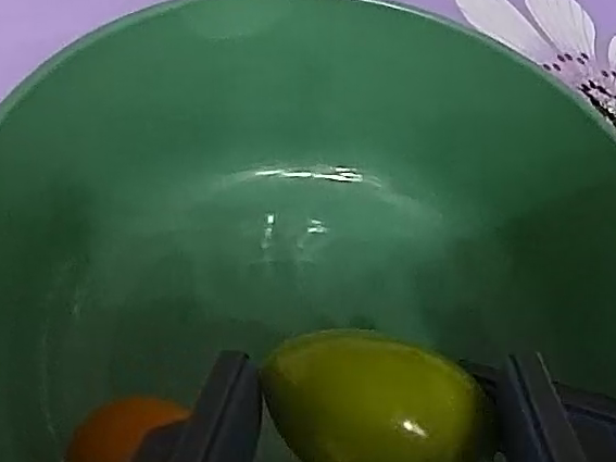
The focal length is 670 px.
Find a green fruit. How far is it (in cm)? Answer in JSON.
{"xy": [371, 407], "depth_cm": 10.3}
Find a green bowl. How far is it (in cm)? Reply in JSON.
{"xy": [225, 172], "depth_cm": 23.0}
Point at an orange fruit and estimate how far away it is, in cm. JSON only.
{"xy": [116, 426], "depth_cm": 14.4}
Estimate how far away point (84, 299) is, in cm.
18.6
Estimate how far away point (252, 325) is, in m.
0.21
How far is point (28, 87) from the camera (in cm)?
15.6
